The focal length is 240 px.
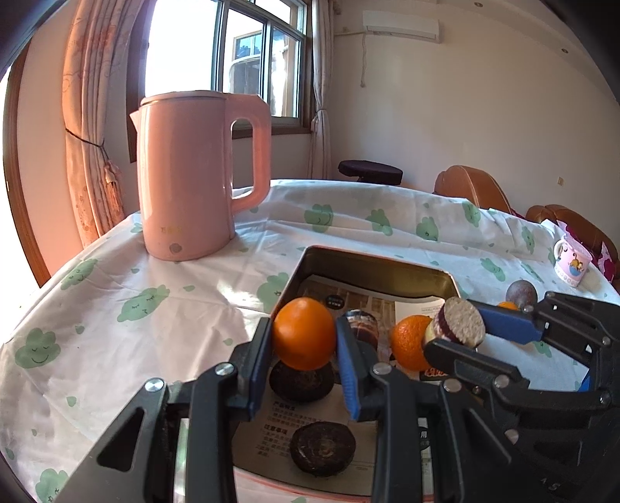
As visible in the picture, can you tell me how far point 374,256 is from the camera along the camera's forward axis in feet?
0.711

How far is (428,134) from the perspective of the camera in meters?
1.872

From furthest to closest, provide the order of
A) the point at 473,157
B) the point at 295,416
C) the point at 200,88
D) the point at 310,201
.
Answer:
the point at 473,157, the point at 200,88, the point at 310,201, the point at 295,416

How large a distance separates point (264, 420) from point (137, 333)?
0.144 meters

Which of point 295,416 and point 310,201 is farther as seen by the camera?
point 310,201

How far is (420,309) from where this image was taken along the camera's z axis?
216 mm

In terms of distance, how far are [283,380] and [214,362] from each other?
6.4 centimetres

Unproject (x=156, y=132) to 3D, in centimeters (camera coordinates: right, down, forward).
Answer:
(-16.6, -15.0, 19.9)

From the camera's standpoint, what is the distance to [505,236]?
341 mm

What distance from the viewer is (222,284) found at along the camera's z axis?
9.58 inches

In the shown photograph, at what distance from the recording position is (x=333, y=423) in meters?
0.113

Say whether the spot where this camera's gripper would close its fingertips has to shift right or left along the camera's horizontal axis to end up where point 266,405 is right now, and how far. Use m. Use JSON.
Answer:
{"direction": "left", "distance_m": 0.025}

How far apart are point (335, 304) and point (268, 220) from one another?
0.631 ft

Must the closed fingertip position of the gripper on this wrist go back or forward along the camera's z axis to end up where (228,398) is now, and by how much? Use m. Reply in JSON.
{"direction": "back", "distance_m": 0.063}

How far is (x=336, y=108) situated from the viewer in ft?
6.876

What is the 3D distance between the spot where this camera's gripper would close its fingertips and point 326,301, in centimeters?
9.8

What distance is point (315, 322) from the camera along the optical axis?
10.9cm

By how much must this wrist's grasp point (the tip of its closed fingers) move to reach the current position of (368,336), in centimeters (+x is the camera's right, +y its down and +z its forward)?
(4.6, 1.5, 2.5)

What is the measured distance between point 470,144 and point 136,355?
2.728 metres

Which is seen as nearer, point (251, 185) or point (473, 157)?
point (251, 185)

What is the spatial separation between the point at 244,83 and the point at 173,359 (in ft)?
5.674

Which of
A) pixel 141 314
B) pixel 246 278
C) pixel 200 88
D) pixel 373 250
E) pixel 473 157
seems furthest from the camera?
pixel 473 157

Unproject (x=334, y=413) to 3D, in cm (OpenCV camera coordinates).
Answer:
(2.1, 9.9, 13.4)

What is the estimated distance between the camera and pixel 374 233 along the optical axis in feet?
1.111

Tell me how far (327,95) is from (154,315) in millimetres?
2390

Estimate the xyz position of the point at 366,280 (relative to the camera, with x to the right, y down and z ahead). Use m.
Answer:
(0.065, 0.016, 0.235)

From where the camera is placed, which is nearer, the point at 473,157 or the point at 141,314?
the point at 141,314
